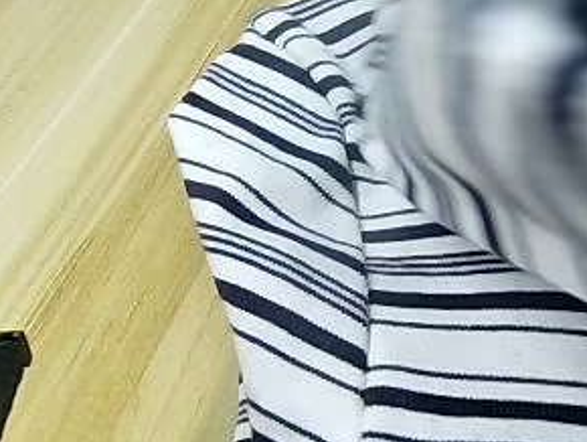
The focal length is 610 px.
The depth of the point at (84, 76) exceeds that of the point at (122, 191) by 5 centimeters.
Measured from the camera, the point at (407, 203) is 12 centimeters away.
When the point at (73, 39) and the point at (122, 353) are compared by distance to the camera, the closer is the point at (122, 353).
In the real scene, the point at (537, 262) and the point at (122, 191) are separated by 11 centimeters, point to point.
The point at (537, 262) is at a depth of 10 centimeters.
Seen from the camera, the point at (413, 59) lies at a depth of 10 centimeters.
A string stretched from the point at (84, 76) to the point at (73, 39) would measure 3 centimeters.
